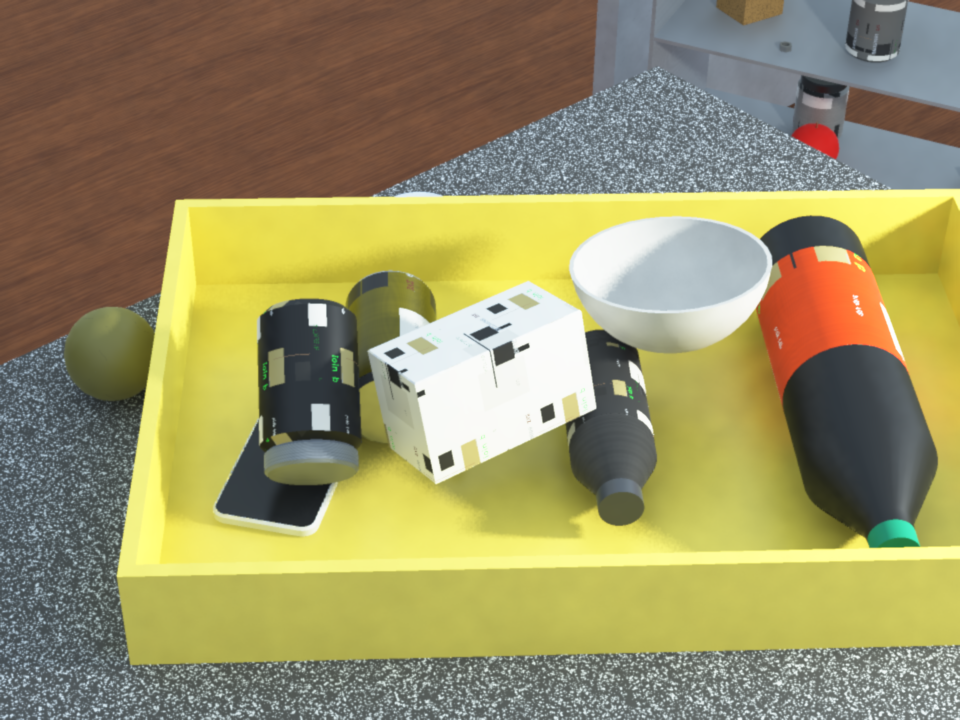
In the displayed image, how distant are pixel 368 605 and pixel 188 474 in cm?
21.5

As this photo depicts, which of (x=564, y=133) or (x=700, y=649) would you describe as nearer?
(x=700, y=649)

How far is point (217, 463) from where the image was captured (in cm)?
126.3

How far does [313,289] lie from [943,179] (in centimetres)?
159.2

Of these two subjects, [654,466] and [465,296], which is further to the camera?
[465,296]

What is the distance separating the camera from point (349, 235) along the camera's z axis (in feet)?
4.606

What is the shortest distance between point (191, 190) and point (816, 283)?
199.7 cm

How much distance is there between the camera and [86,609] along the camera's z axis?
45.57 inches

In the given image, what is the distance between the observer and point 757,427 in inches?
51.18

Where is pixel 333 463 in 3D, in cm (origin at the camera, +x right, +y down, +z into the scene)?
(-9.4, 6.6, 118.1)

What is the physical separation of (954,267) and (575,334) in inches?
14.58

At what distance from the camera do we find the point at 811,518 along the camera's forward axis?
4.025 feet

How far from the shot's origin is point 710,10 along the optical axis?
271.0 cm

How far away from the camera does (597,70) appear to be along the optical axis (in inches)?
118.54

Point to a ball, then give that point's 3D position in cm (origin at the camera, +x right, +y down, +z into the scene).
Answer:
(109,353), at (-25.6, -0.4, 127.5)

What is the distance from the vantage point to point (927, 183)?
108.61 inches

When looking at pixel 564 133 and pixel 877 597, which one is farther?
pixel 564 133

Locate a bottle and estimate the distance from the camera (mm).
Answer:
(844,382), 1204 mm

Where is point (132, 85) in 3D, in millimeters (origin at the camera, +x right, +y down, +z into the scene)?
(-643, -508, 3412)
